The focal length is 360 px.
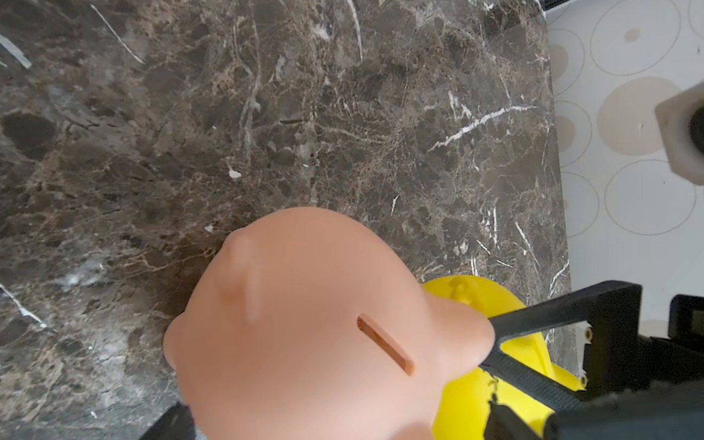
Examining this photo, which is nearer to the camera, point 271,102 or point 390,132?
point 271,102

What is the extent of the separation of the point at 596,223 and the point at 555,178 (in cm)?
12.2

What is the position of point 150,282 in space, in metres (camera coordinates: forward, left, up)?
(0.164, 0.093, -0.027)

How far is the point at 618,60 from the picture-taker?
1.851 ft

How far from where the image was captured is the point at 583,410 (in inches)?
3.36

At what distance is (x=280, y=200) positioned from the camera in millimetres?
217

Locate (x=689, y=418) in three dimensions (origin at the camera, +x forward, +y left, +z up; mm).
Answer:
(79, -70, -39)

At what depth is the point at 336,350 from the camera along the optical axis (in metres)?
0.11

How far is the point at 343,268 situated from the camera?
12.2 centimetres

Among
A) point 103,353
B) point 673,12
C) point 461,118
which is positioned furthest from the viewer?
point 673,12

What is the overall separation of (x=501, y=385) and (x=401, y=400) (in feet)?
0.35

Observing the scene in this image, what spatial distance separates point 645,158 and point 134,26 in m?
0.66

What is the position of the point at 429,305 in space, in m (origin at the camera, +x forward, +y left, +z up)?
(0.140, -0.029, -0.031)

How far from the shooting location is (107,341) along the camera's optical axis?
0.497 ft

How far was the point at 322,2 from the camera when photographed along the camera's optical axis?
249mm

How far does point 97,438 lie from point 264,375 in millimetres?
98

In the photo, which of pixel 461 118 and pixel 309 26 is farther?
pixel 461 118

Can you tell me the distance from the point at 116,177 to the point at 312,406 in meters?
0.13

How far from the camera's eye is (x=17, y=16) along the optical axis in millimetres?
137

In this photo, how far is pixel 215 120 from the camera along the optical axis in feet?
0.63

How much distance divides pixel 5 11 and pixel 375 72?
215 mm

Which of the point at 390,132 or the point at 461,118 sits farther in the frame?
the point at 461,118

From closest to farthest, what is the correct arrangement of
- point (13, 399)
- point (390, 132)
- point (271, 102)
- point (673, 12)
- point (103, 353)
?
point (13, 399), point (103, 353), point (271, 102), point (390, 132), point (673, 12)
